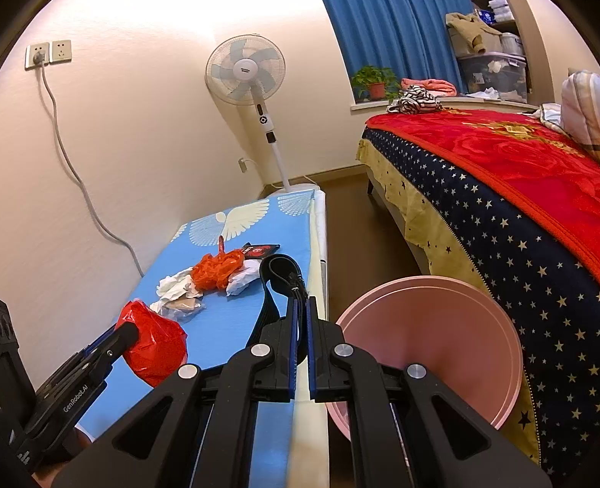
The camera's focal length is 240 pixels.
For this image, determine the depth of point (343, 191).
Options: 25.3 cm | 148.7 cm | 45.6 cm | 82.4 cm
148.7 cm

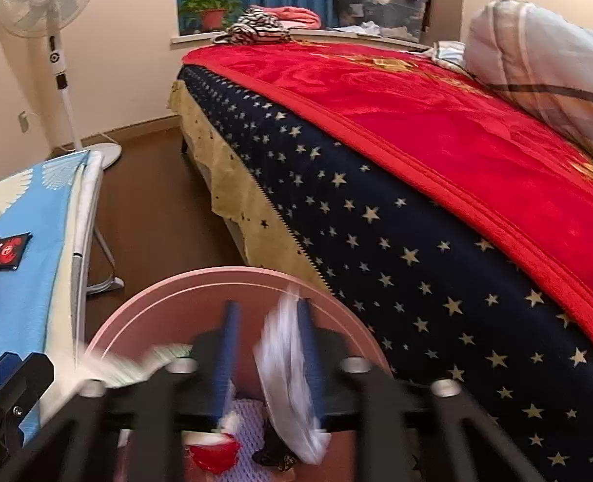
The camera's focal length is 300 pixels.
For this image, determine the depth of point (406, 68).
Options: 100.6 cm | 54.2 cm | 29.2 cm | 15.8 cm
54.2 cm

